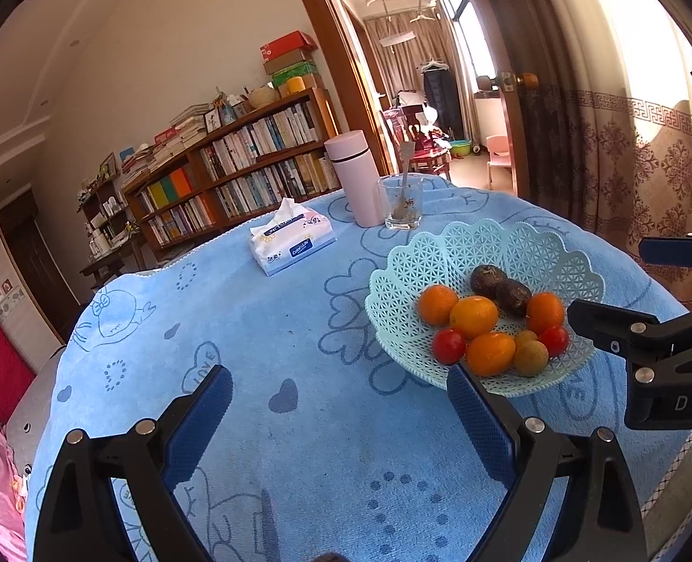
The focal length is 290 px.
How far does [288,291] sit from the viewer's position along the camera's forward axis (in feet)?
1.244

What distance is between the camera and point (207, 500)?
0.163 meters

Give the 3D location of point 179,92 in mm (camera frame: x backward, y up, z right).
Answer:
(-1270, 1193, -1036)

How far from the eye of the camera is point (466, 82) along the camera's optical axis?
3284 mm

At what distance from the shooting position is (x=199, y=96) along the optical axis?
4.124 feet

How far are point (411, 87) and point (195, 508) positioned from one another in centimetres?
542.4

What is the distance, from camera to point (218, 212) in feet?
5.269

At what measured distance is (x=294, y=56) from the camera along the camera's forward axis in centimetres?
102.7

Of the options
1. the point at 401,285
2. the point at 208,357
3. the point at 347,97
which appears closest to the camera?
the point at 401,285

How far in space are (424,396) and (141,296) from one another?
56.1 cm

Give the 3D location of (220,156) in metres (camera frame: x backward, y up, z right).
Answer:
(-1.401, 0.715, -0.710)

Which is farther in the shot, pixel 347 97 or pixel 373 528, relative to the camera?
pixel 347 97

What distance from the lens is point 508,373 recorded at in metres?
0.188

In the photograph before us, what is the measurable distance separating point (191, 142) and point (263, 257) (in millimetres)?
1371

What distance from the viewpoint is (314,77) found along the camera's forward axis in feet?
3.663

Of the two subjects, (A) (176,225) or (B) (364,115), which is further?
(A) (176,225)

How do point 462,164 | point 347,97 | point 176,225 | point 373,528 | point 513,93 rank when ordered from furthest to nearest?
point 462,164
point 176,225
point 347,97
point 513,93
point 373,528

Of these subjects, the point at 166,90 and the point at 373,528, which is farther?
the point at 166,90

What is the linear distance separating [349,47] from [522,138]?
1064mm

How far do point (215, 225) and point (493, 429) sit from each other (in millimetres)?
1835

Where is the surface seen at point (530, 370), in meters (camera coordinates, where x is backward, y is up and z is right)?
(-0.167, -0.063, 0.133)

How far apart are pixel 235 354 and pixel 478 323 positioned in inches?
10.23

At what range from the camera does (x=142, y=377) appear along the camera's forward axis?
0.307 meters
